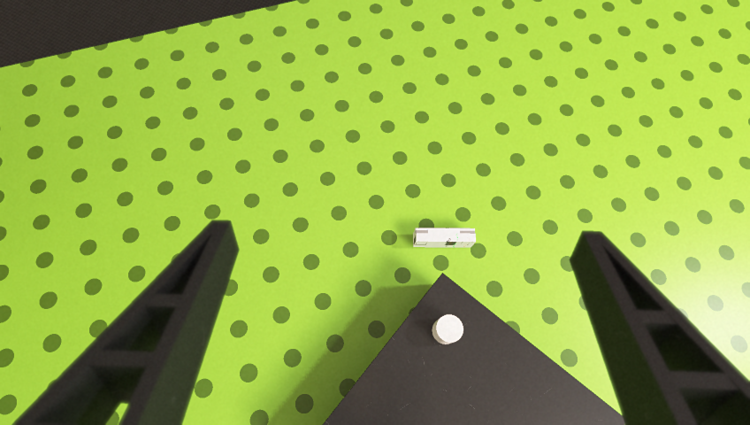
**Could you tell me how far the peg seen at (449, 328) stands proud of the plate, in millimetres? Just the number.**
22

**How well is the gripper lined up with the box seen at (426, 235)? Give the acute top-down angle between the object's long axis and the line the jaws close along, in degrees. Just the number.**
2

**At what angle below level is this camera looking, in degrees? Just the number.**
70

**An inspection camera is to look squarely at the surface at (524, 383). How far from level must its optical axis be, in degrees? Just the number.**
90

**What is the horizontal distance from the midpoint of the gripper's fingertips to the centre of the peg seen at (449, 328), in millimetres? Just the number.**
61

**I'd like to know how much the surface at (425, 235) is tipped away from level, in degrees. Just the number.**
1

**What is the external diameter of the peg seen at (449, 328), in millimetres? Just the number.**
21

